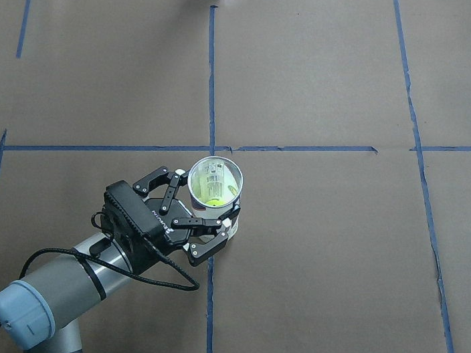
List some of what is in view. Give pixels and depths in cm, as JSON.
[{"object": "clear plastic tennis ball can", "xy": [211, 180], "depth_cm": 71.7}]
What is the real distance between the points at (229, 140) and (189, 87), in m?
0.14
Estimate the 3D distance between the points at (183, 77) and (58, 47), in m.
0.27
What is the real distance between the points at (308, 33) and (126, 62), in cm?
38.9
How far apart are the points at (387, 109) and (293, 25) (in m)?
0.27
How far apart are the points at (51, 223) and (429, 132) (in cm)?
73.6
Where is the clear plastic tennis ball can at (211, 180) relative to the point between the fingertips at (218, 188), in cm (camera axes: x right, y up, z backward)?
-1.1, 1.4, -3.8
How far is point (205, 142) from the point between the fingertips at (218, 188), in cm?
24.5
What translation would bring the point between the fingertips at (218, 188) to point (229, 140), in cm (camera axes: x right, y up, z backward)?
1.9, 10.1, -22.3
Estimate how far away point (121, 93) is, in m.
0.94
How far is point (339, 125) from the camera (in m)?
0.92
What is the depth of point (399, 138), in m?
0.91
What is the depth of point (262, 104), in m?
0.93
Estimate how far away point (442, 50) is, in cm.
98.1
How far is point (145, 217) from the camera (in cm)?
52.9
